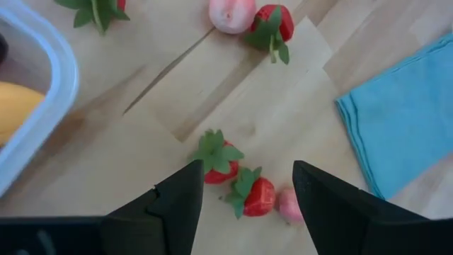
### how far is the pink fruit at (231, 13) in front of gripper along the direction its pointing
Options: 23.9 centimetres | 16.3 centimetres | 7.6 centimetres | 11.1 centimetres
7.6 centimetres

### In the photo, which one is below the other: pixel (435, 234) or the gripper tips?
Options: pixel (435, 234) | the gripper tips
pixel (435, 234)

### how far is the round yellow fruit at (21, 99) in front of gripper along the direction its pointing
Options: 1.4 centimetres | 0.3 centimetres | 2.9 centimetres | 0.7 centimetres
2.9 centimetres

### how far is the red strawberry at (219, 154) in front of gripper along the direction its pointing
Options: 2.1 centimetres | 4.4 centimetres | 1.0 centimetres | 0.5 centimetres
4.4 centimetres

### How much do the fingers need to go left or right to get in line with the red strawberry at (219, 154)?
1.6 centimetres left.

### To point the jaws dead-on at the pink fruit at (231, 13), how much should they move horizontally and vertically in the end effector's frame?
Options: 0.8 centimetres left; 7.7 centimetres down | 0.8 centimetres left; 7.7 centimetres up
0.8 centimetres left; 7.7 centimetres up

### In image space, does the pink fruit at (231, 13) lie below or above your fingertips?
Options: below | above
above

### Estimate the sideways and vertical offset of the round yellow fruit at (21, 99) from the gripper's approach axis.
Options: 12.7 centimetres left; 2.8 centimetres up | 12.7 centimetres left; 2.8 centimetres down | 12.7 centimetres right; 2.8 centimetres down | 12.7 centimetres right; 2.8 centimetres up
12.7 centimetres left; 2.8 centimetres up

